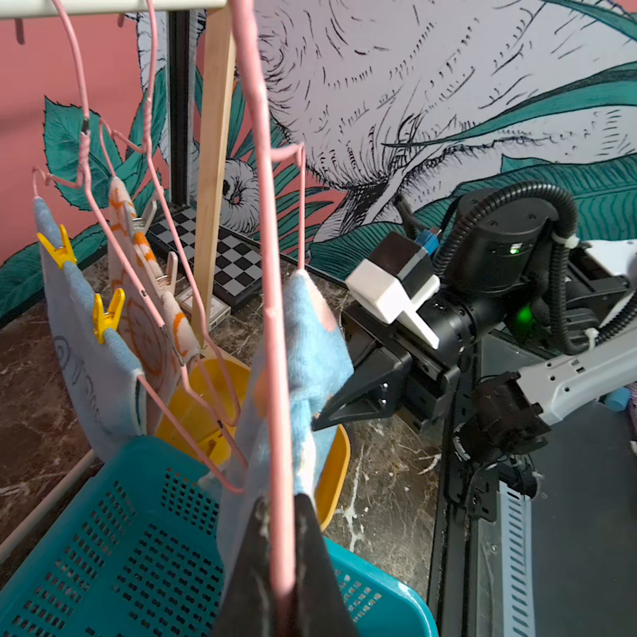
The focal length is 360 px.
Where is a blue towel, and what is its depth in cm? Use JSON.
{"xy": [97, 401], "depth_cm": 38.2}
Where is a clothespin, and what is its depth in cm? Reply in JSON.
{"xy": [104, 319], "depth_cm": 32.3}
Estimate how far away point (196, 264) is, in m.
0.484
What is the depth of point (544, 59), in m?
0.525
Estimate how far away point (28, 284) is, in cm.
63.6
